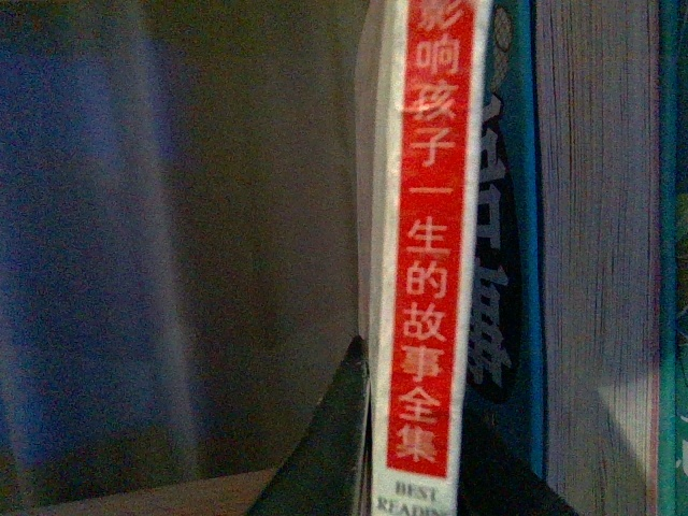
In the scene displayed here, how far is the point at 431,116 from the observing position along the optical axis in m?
0.062

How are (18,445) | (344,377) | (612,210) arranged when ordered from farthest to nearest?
1. (18,445)
2. (612,210)
3. (344,377)

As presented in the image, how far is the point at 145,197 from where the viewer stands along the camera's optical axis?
1.186ft

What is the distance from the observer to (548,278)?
104 millimetres

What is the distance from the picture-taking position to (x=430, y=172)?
6.3 centimetres

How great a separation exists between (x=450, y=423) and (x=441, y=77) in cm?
5.0

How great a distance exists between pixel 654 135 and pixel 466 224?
7.6cm

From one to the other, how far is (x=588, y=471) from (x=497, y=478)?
64 mm

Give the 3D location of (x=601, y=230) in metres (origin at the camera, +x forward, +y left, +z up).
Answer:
(0.105, -0.063, 0.008)

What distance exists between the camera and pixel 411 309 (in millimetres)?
65

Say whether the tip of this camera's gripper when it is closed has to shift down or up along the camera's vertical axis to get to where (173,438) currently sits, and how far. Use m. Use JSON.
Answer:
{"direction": "down", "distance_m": 0.132}

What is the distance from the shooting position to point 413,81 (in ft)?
0.205

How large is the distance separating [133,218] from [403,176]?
0.352 meters

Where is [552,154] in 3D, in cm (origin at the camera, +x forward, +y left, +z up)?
(10.1, -5.0, 2.6)

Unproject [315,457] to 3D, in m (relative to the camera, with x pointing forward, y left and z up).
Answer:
(0.067, 0.004, -0.030)

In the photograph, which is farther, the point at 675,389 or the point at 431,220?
the point at 675,389

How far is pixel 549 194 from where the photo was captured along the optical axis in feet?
0.335

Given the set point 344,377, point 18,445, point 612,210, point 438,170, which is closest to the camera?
point 438,170

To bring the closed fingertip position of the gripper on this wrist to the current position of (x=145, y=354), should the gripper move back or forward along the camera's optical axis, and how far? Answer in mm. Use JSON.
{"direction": "forward", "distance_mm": 268}

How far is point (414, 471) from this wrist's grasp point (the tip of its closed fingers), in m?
0.039

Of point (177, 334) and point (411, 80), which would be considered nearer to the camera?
point (411, 80)

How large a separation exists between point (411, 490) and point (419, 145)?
2.04 inches

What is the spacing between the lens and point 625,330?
10.8 cm

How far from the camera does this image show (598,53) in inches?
3.98

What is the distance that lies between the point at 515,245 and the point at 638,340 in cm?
4.0

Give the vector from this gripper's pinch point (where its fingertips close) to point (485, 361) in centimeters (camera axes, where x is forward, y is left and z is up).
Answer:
(2.4, -3.3, -0.7)
